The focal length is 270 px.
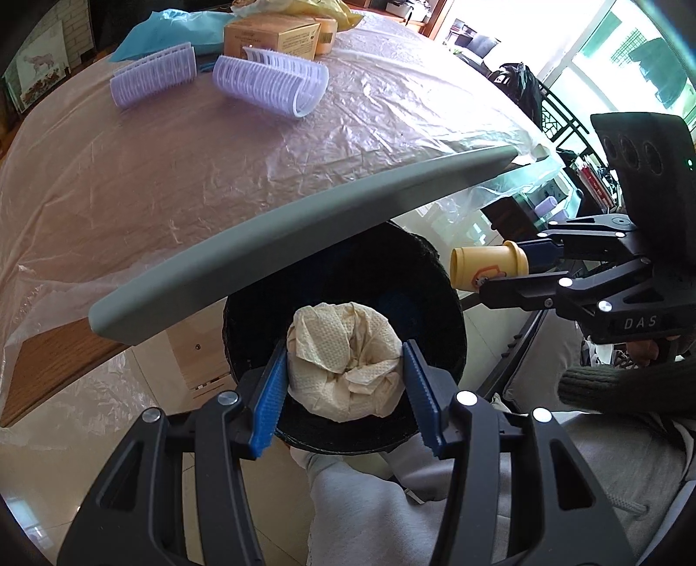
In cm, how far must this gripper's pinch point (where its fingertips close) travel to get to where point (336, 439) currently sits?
11.8

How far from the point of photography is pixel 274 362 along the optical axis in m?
0.10

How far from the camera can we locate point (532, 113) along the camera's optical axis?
50.17 inches

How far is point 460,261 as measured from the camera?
0.454 ft

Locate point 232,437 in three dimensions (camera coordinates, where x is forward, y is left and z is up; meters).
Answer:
(0.062, 0.032, -0.043)

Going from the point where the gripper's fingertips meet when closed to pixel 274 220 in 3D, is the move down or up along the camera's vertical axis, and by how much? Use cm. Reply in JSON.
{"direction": "up", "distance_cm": 6.0}

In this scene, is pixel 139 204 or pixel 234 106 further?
pixel 234 106

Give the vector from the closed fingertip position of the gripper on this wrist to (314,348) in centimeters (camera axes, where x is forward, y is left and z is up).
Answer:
(-2.4, 1.2, 0.9)

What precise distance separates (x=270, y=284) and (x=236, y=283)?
0.13 metres

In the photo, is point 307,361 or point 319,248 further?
point 319,248

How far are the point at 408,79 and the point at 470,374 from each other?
0.99 metres

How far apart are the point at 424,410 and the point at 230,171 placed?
0.14 metres

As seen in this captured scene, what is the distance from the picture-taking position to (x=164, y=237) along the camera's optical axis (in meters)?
0.10

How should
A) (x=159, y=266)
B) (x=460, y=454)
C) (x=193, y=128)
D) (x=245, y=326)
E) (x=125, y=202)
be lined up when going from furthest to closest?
(x=245, y=326) > (x=193, y=128) > (x=125, y=202) > (x=159, y=266) > (x=460, y=454)

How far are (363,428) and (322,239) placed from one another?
6.76 inches

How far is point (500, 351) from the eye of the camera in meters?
0.98

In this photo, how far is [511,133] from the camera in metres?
0.22

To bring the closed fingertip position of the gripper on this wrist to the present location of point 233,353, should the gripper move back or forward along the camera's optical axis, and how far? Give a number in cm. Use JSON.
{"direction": "forward", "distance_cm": 7.8}

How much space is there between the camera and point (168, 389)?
648 millimetres

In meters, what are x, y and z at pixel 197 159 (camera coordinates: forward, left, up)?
(0.121, 0.082, 0.071)

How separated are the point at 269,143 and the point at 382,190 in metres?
0.07

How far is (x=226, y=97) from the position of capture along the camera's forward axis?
144 mm

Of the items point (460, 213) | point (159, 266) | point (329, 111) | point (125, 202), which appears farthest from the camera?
point (460, 213)

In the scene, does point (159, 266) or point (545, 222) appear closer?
point (159, 266)

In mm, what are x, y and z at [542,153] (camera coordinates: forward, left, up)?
(244, -255, 171)

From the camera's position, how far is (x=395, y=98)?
0.18m
